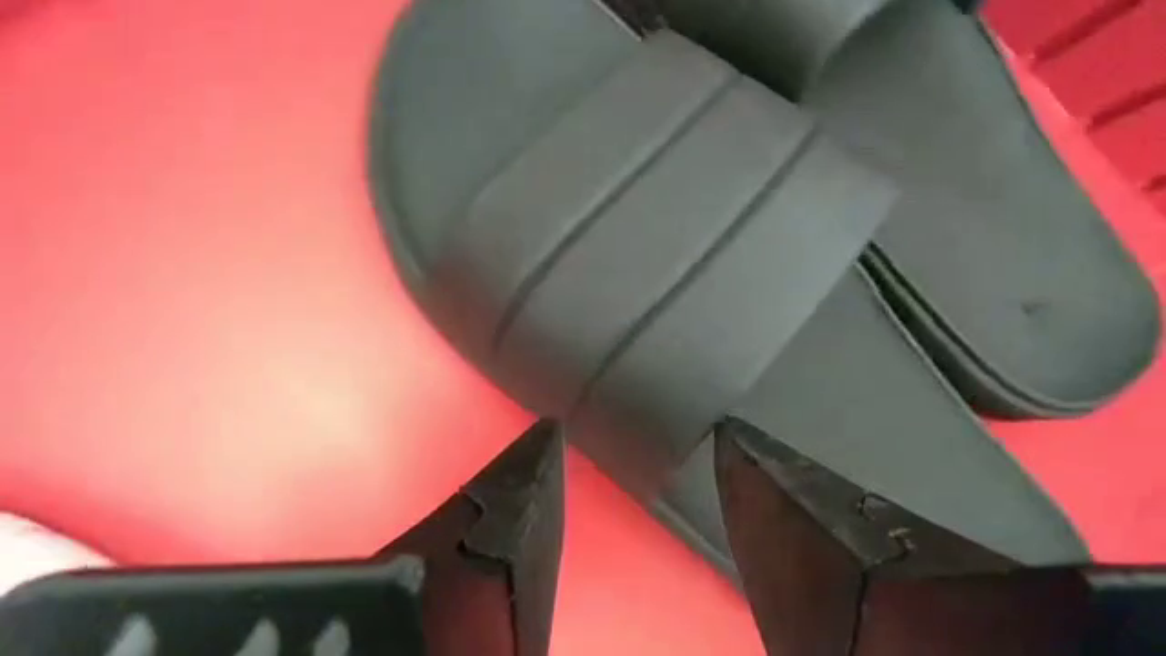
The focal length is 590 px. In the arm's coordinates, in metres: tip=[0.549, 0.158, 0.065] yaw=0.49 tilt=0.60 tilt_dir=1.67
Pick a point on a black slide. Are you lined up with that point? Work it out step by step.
Black slide: pixel (633, 215)
Spot straight below the gripper: (625, 438)
Error right in the picture ≈ -0.001 m
Error up in the picture ≈ 0.045 m
Picture right, in the arm's axes = (cos(yaw), sin(yaw)) = (cos(0.49), sin(0.49)) = (0.882, 0.471)
Picture up, in the arm's axes = (-sin(yaw), cos(yaw)) = (-0.471, 0.882)
Move = error right · picture right + error up · picture up = -0.001 · (0.882, 0.471) + 0.045 · (-0.471, 0.882) = (-0.022, 0.039) m
New position = tip + move = (0.549, 0.158) + (-0.022, 0.039) = (0.527, 0.197) m
Length of the move = √((-0.022)² + 0.039²) = 0.045 m
Lined up (within 0.02 m)? 0.045 ≥ 0.02, so no
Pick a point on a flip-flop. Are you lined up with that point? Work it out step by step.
Flip-flop: pixel (1013, 285)
Spot straight below the gripper: (625, 438)
Error right in the picture ≈ 0.144 m
Error up in the picture ≈ 0.050 m
Picture right, in the arm's axes = (cos(yaw), sin(yaw)) = (cos(0.49), sin(0.49)) = (0.882, 0.471)
Picture up, in the arm's axes = (-sin(yaw), cos(yaw)) = (-0.471, 0.882)
Move = error right · picture right + error up · picture up = 0.144 · (0.882, 0.471) + 0.050 · (-0.471, 0.882) = (0.103, 0.112) m
New position = tip + move = (0.549, 0.158) + (0.103, 0.112) = (0.652, 0.270) m
Length of the move = √(0.103² + 0.112²) = 0.152 m
Lined up (within 0.02 m)? 0.152 ≥ 0.02, so no
